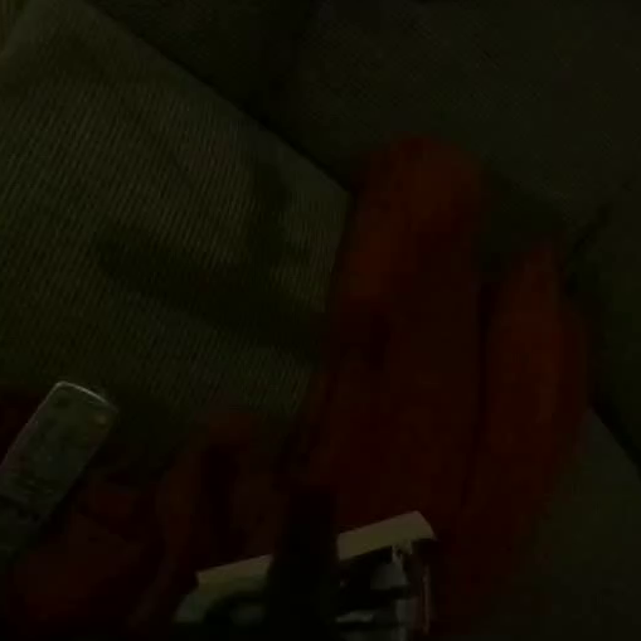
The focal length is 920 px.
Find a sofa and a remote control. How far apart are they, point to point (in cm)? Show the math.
Sofa: pixel (58, 227), depth ≈ 61.5 cm
Remote control: pixel (45, 466), depth ≈ 61.8 cm
Offset across the image ≈ 16.0 cm
Depth offset = 61.8 - 61.5 = 0.3 cm
Straight-line distance = √(offset across the image² + depth offset²) = √(16.0² + 0.3²) = 16.0 cm
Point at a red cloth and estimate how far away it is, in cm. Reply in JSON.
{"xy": [411, 329], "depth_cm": 72.6}
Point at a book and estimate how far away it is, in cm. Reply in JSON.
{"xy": [385, 579], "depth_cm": 68.3}
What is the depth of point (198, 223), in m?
0.669
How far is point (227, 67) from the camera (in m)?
0.784
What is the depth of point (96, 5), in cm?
72.7
